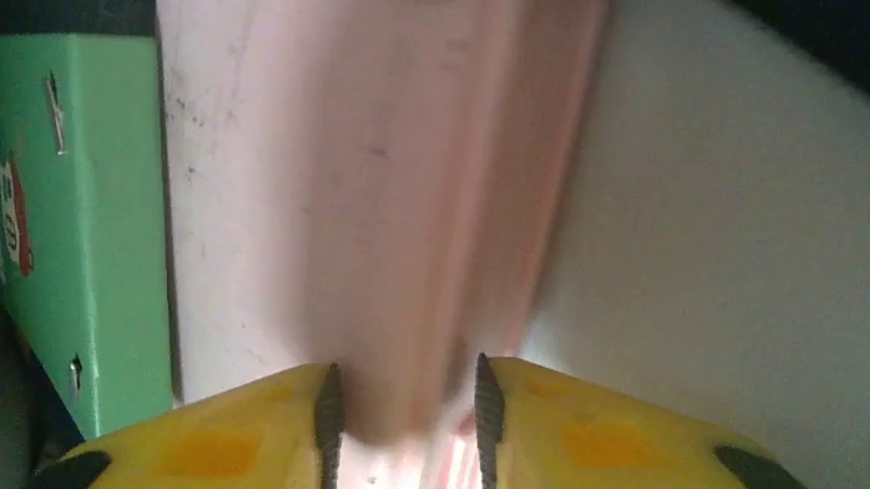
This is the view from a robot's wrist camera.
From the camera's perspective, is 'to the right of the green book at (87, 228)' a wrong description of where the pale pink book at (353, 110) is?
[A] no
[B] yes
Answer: A
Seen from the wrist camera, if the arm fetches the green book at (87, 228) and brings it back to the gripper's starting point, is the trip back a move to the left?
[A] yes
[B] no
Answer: B
